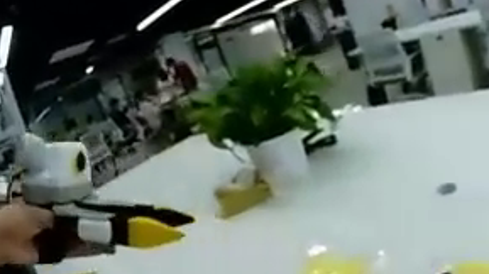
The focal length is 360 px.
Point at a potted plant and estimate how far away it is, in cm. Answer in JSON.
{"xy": [263, 112], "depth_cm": 80.3}
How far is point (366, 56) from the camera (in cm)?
365.3
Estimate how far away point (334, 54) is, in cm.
571.7
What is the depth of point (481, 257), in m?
0.400
